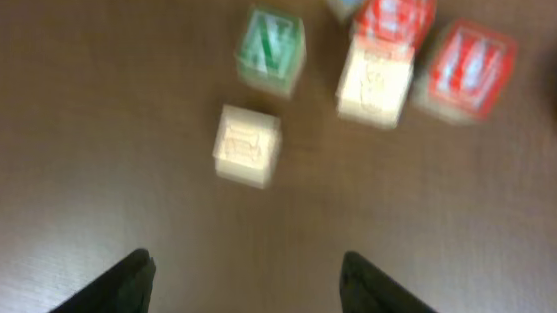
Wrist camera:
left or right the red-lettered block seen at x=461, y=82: right
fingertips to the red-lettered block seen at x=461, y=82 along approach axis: 4 in
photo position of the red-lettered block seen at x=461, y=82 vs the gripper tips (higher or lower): higher
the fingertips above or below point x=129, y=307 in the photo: above
